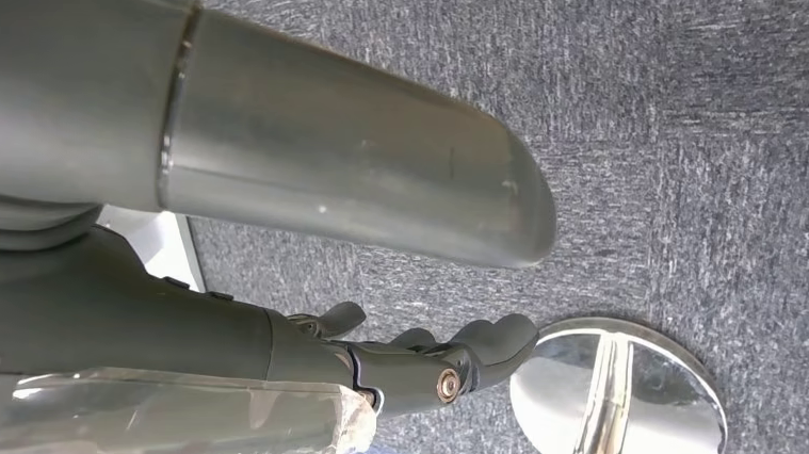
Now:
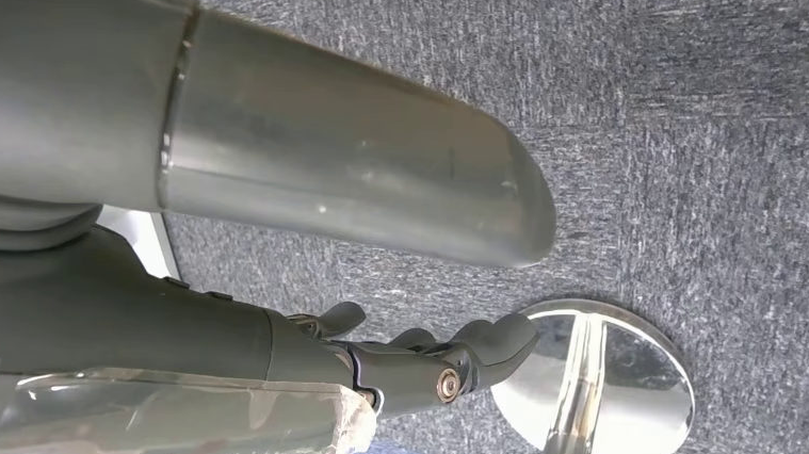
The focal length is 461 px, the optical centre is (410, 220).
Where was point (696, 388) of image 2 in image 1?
[729, 414]
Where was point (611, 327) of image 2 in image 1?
[638, 348]
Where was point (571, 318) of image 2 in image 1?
[596, 337]
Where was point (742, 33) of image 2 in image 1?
[784, 49]
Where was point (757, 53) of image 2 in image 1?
[800, 70]
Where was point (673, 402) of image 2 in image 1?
[704, 426]
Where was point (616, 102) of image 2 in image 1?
[648, 118]
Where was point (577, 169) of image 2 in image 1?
[606, 186]
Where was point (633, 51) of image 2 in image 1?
[667, 66]
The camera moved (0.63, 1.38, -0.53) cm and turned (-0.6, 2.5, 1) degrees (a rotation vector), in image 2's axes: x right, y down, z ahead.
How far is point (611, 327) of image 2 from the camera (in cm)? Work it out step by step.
Match in image 1: (638, 348)
Lens distortion: small
Without the rotation = (638, 348) rotated by (0.6, -2.5, -1) degrees = (615, 337)
Parallax in y = 337 − 327 = 10 px
Pixels from centre = 337 − 220 = 117 px
Depth = (focal length × move down − pixels from centre × move ahead) ÷ parallax = (461 × 1.38 − 117 × (-0.53)) ÷ 10 = (636.18 − (-62.01)) ÷ 10 = 698.19 ÷ 10 = 69.8 cm
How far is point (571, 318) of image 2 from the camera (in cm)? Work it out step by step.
Match in image 1: (596, 337)
Lens distortion: small
Without the rotation = (596, 337) rotated by (0.6, -2.5, -1) degrees = (574, 327)
Parallax in y = 327 − 318 = 9 px, too small to triangulate
Depth by eye ≈ 71.6 cm
